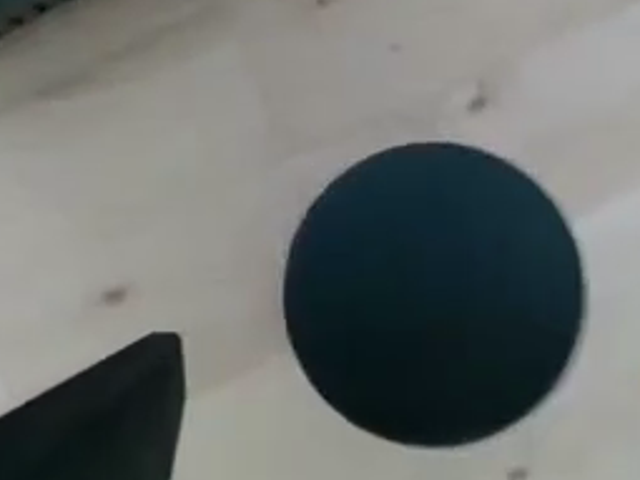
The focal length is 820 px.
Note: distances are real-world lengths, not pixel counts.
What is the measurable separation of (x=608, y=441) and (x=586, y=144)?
0.082 m

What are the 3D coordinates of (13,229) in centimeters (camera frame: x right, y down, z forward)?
(-8.2, -0.3, 22.0)

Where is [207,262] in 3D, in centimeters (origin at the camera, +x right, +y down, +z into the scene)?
(-3.0, 0.6, 22.1)

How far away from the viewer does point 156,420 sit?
3.78 inches

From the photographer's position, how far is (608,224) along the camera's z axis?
0.734ft

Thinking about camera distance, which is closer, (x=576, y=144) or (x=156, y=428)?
(x=156, y=428)

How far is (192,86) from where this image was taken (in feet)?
0.731

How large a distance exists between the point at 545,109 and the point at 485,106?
0.68 inches

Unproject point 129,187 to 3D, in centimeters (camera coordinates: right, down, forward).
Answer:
(-5.1, -1.4, 22.1)

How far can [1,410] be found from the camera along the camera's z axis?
0.218 m

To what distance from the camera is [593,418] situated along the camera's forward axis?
222 mm

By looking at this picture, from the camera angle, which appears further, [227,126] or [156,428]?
[227,126]

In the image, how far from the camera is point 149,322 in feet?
0.722

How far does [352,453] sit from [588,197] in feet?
0.314

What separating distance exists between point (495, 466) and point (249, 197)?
99 millimetres

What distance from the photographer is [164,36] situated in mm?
223

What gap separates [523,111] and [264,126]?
7.2 cm

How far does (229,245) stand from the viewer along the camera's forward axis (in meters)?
0.221

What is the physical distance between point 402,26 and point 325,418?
110 mm

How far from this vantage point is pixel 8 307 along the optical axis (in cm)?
22.0
